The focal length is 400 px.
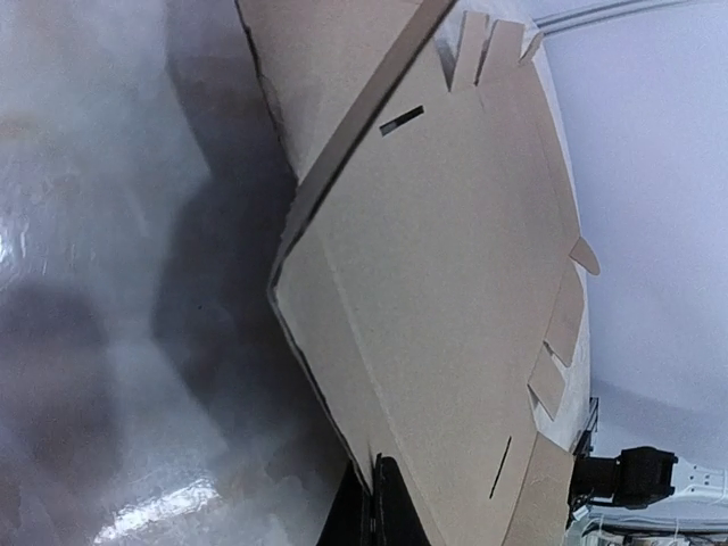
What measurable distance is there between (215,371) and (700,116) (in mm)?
786

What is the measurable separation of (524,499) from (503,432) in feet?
0.29

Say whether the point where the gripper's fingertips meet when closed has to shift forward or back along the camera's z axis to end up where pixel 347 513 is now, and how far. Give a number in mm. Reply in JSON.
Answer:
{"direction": "back", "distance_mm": 27}

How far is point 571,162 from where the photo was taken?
66.0 centimetres

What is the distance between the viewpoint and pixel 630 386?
61.2 cm

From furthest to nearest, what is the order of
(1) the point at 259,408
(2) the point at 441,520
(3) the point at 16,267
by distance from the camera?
1. (2) the point at 441,520
2. (1) the point at 259,408
3. (3) the point at 16,267

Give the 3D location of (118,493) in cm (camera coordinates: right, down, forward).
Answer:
(-7.3, 6.5, 9.2)

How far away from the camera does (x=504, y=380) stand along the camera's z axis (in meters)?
0.27

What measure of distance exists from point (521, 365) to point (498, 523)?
0.425 ft

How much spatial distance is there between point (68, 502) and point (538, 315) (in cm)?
35.1

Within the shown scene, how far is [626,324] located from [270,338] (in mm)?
694

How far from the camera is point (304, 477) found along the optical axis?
14.5 cm

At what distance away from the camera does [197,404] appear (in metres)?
0.12

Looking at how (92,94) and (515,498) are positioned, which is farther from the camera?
(515,498)

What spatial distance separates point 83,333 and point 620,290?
751mm

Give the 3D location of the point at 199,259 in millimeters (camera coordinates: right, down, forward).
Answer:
(-53, -4, 122)

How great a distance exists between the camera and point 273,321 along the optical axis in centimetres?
14.3

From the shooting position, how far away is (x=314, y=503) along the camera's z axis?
0.15 m

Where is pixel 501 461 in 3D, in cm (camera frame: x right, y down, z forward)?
(10.1, 13.9, 26.5)

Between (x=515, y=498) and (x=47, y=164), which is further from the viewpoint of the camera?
(x=515, y=498)

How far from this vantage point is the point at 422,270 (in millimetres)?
198

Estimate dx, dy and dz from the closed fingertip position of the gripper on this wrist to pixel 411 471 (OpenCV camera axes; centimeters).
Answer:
(2.1, 4.6, 8.6)

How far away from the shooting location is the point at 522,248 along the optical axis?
312mm

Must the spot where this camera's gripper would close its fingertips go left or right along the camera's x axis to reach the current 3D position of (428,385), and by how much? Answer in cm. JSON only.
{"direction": "right", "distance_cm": 3.0}

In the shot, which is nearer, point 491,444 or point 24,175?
point 24,175

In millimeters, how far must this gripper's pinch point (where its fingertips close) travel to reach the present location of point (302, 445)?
61

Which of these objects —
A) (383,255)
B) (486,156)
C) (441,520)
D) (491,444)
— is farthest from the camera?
(486,156)
